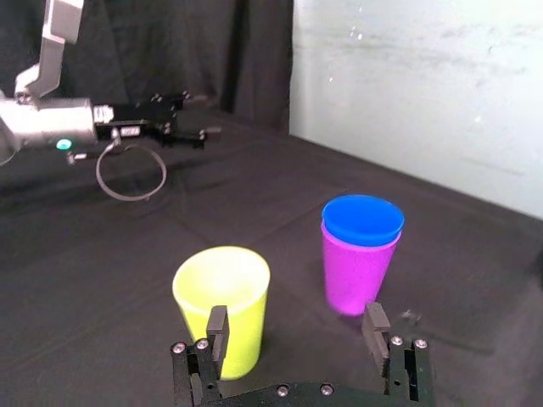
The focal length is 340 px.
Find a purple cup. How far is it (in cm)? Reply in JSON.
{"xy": [356, 273], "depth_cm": 26.4}
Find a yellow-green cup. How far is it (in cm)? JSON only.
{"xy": [222, 298], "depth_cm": 25.6}
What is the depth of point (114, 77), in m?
0.794
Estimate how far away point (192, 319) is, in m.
0.206
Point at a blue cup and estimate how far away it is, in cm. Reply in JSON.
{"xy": [364, 219], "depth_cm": 30.4}
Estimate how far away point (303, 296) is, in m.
0.320
